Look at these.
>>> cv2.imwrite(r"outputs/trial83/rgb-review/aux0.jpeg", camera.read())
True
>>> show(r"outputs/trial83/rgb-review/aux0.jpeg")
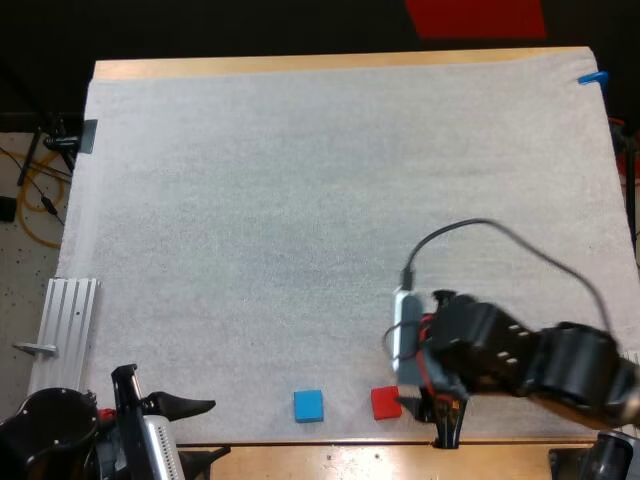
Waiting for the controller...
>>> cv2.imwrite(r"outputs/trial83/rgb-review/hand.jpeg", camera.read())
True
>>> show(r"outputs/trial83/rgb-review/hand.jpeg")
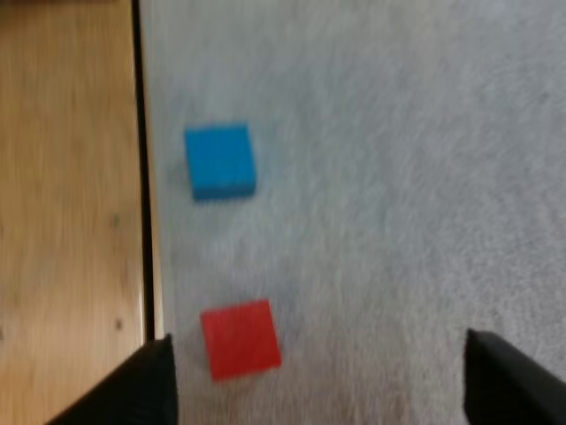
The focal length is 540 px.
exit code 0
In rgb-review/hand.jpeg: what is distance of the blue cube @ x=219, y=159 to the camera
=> The blue cube @ x=219, y=159 lies at roughly 32.6 centimeters from the camera.
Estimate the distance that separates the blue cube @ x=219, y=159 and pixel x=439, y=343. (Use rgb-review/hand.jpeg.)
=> The direct distance between the blue cube @ x=219, y=159 and pixel x=439, y=343 works out to 18.4 centimeters.
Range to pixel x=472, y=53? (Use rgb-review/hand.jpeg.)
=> The camera sees pixel x=472, y=53 at a depth of 41.4 centimeters.
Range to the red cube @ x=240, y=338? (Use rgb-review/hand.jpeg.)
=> The red cube @ x=240, y=338 sits 30.1 centimeters from the camera.
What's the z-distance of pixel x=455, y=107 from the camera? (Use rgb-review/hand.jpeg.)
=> Seen from the camera, pixel x=455, y=107 lies at a depth of 39.9 centimeters.
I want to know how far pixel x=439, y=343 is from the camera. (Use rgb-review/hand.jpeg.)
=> Pixel x=439, y=343 sits 35.3 centimeters from the camera.
